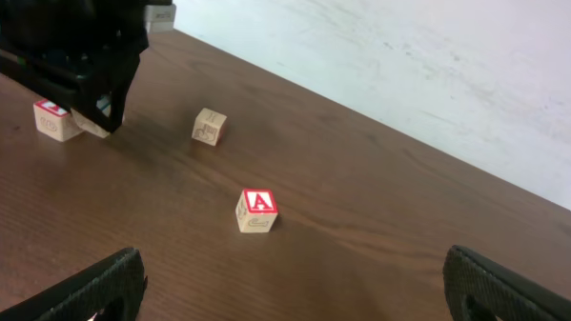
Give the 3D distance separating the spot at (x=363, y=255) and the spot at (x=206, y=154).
8.2 inches
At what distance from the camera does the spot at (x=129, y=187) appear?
11.5 inches
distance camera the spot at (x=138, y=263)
3.8 inches
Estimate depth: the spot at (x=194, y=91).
18.0 inches
